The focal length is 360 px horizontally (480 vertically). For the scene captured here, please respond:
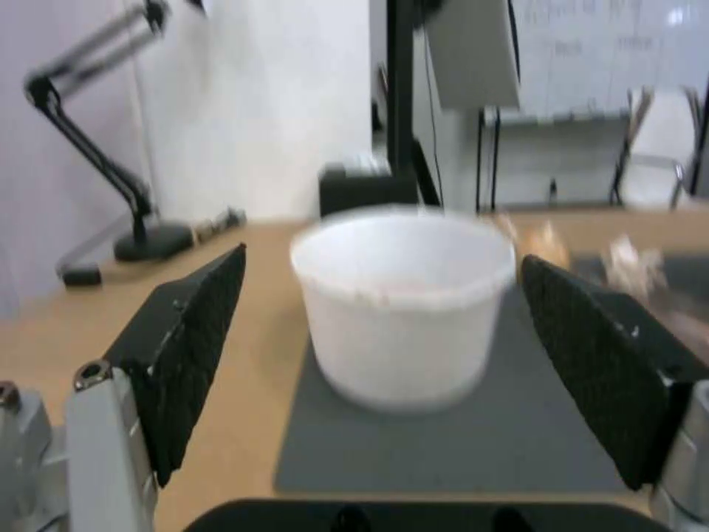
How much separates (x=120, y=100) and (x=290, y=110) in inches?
14.78

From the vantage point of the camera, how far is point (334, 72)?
77.1cm

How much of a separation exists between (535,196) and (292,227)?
2.762 meters

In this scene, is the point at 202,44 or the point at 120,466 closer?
the point at 120,466

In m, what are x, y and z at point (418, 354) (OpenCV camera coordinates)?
(0.054, 0.054, 0.296)

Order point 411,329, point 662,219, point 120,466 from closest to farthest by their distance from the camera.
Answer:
point 120,466 < point 411,329 < point 662,219

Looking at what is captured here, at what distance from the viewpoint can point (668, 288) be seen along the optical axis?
1.583 ft

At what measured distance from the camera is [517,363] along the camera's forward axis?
36.8cm

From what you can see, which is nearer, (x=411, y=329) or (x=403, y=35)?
(x=411, y=329)

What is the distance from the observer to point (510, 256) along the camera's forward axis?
1.086 ft

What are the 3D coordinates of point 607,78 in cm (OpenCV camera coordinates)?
(187.2, -104.2, 261.0)

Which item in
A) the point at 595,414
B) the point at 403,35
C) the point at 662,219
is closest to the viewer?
the point at 595,414

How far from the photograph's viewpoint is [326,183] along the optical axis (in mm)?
706

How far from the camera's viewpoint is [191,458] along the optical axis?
0.292m

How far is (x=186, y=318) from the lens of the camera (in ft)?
0.289

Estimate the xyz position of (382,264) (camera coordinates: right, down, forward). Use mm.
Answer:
(39, -3, 471)

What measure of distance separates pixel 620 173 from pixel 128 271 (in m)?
2.590

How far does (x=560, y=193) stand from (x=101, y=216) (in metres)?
3.173

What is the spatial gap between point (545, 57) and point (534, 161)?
603mm

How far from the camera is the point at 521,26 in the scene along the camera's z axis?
2533 millimetres

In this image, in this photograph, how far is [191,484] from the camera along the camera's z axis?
273mm

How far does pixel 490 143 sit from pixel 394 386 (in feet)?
9.234

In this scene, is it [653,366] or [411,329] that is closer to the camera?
[653,366]
